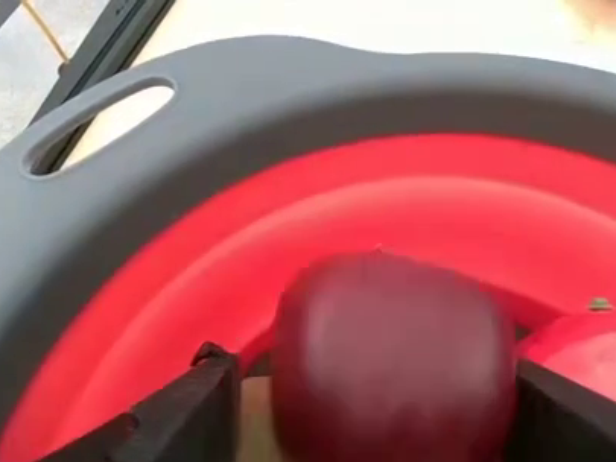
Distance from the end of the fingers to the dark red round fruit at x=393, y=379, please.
Around 2 centimetres
